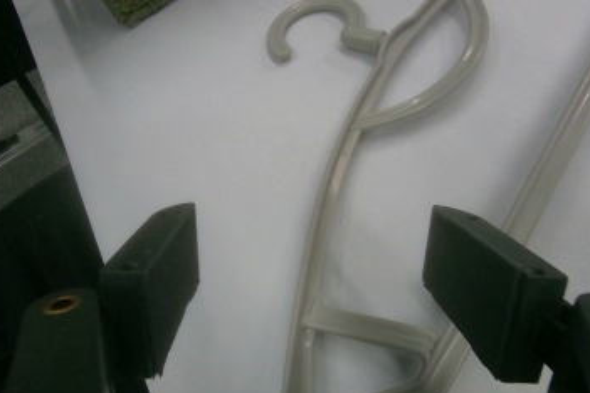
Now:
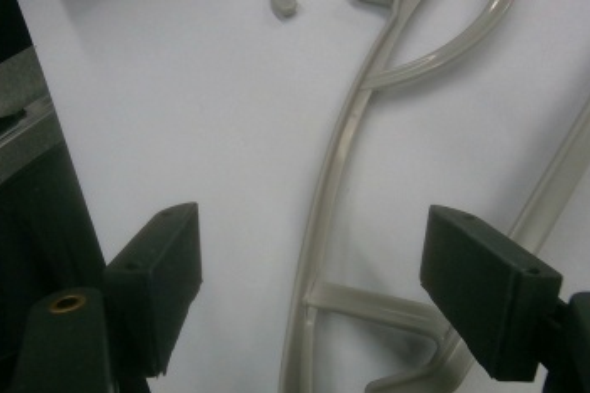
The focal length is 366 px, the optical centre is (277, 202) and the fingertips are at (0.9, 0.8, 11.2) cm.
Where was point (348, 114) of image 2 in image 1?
[339, 151]
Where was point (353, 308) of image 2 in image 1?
[349, 330]
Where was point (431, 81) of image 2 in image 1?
[414, 122]
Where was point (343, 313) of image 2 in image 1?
[339, 334]
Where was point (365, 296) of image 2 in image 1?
[359, 319]
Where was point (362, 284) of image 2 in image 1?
[356, 308]
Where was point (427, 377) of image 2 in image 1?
[414, 392]
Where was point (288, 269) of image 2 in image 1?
[286, 294]
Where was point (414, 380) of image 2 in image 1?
out of view
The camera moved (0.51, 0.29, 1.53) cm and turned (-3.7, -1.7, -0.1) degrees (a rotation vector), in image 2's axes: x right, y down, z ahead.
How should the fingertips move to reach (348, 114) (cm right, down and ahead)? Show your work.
Match in image 1: (339, 151)
Lens distortion: small
With the camera's turn undone = (339, 151) rotated by (3.7, 1.7, 0.1) degrees = (351, 126)
Disparity in y = 126 - 114 = 12 px
Pixels from centre = 126 - 202 = -76 px
Depth = (focal length * move down - pixels from centre * move ahead) / disparity = (366 * 0.29 - (-76) * 1.53) / 12 = (106.14 - (-116.28)) / 12 = 222.42 / 12 = 18.5 cm
Right of the camera = (x - centre x) * depth / focal length = (348 - 277) * 18.5 / 366 = 3.6 cm
Down from the camera = (y - centre y) * depth / focal length = (114 - 202) * 18.5 / 366 = -4.4 cm
From the fingertips = (right, down, depth) - fingertips = (3.6, -4.4, 18.5) - (0.9, 0.8, 11.2) = (2.7, -5.2, 7.3) cm
Between the fingers? no
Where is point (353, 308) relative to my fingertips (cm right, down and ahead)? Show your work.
Match in image 1: (349, 330)
Lens distortion: small
With the camera's turn undone = (349, 330) rotated by (3.7, 1.7, 0.1) degrees = (359, 305)
Disparity in x = 359 - 353 = 6 px, too small to triangulate
Depth by eye: about 13.4 cm
Right of the camera = (x - centre x) * depth / focal length = (353 - 277) * 13.4 / 366 = 2.8 cm
Down from the camera = (y - centre y) * depth / focal length = (308 - 202) * 13.4 / 366 = 3.9 cm
From the fingertips = (right, down, depth) - fingertips = (2.8, 3.9, 13.4) - (0.9, 0.8, 11.2) = (1.9, 3.1, 2.2) cm
Between the fingers? no
